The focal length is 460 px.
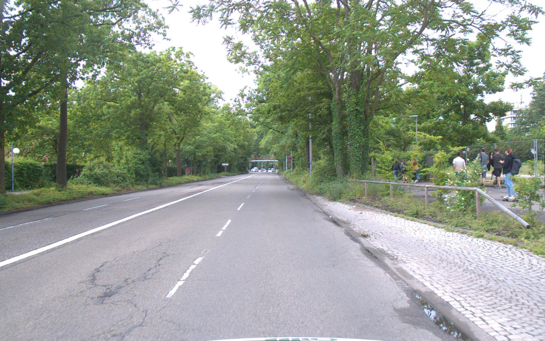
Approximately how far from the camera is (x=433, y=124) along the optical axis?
1331 inches

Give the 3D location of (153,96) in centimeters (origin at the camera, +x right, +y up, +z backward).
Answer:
(-1081, 593, -4012)

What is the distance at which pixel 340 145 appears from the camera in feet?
74.5

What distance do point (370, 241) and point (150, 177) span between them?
31.6 meters

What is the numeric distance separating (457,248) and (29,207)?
1811cm

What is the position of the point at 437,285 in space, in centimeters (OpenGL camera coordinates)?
(201, -140, -574)

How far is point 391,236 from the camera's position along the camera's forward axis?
9734 millimetres

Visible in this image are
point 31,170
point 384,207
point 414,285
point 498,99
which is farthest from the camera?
point 31,170

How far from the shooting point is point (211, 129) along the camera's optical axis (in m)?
71.0

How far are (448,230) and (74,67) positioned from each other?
17217 millimetres

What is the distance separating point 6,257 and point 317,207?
10.6 metres

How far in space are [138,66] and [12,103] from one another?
21973mm

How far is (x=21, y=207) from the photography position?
62.3ft

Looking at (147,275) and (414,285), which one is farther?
(147,275)

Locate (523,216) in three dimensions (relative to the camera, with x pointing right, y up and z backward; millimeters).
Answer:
(4916, -927, -9150)

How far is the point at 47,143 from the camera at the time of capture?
40.2 metres

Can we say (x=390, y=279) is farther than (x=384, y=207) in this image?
No

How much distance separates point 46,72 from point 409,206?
17.7 m

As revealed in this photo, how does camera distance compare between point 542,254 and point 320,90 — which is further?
point 320,90

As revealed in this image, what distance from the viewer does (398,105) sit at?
956 inches

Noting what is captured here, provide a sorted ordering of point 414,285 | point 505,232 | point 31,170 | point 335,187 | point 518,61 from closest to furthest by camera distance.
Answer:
point 414,285 < point 505,232 < point 335,187 < point 518,61 < point 31,170

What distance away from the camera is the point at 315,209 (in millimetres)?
15943

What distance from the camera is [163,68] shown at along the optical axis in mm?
40284
